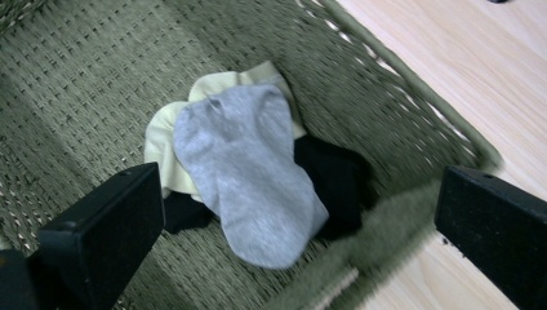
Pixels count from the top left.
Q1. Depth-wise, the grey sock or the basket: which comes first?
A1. The grey sock.

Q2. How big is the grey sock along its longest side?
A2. About 129 mm.

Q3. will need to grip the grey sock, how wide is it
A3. About 77 mm.

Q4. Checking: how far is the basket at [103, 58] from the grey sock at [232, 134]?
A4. About 176 mm.

